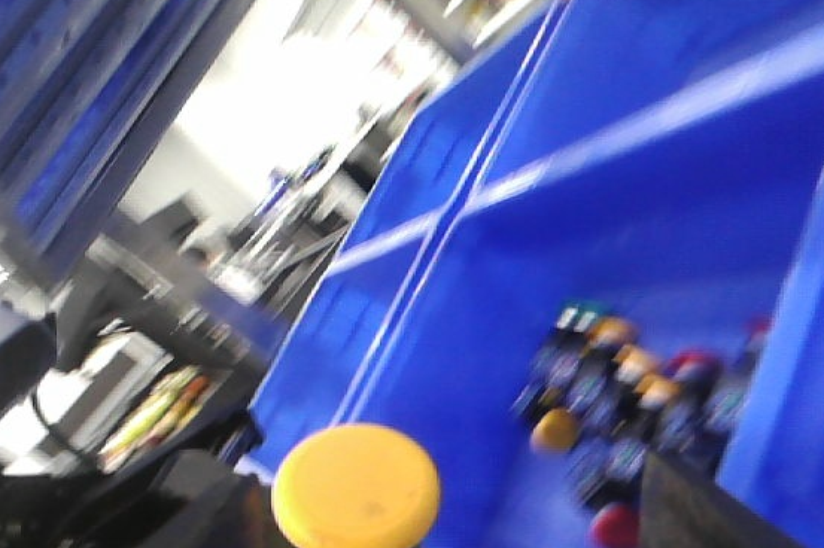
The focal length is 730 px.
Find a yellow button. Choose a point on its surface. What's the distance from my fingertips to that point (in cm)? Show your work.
Where the fingertips would meet: pixel (455, 519), depth: about 11.7 cm
Yellow button: pixel (356, 492), depth: about 17.1 cm
Ahead = object depth - fingertip depth = 17.1 - 11.7 = 5.4 cm
Right of the fingertips: about -2.1 cm
Down from the fingertips: about 0.9 cm
Total distance = sqrt(ahead^2 + right^2 + down^2) = sqrt(5.4^2 + (-2.1)^2 + 0.9^2) = 5.9 cm
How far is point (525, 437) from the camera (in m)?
0.683
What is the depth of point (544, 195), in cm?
57.4
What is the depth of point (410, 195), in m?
1.178
